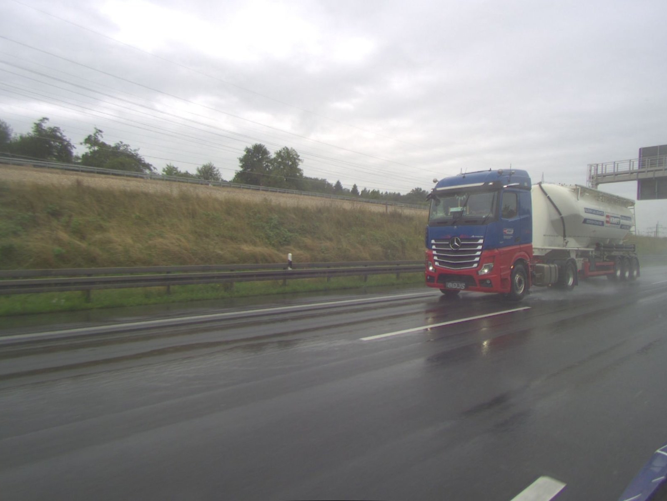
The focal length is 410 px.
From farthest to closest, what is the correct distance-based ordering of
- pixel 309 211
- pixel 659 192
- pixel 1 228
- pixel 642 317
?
pixel 659 192
pixel 309 211
pixel 1 228
pixel 642 317

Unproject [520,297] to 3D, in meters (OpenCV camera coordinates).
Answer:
(5.31, 1.26, 11.70)

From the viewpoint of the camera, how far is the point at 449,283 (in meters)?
12.3

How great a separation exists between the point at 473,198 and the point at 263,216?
11.5 meters

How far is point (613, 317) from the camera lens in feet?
28.2

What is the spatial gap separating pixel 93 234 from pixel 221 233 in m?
4.95

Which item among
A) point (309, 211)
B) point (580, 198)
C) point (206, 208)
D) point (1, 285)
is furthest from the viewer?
point (309, 211)

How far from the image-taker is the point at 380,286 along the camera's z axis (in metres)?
16.8

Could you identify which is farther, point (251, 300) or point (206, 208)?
point (206, 208)

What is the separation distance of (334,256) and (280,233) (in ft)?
9.04

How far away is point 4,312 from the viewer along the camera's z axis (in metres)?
9.12

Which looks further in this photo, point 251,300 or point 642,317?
point 251,300

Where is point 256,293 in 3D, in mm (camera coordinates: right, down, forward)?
(-2418, 1309, 13109)

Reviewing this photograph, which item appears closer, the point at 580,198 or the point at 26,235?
the point at 26,235

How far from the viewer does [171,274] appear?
14.3 meters

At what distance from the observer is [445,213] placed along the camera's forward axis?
12509 mm

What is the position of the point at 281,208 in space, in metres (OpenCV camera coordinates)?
(-2.93, -2.27, 23.45)

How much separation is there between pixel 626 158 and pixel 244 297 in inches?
1591

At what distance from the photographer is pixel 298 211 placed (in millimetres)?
24002

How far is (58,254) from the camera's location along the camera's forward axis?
13.1 meters

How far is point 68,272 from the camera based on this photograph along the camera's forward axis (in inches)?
408

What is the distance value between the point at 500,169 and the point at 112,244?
12.7 m

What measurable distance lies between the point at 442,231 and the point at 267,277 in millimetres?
5793
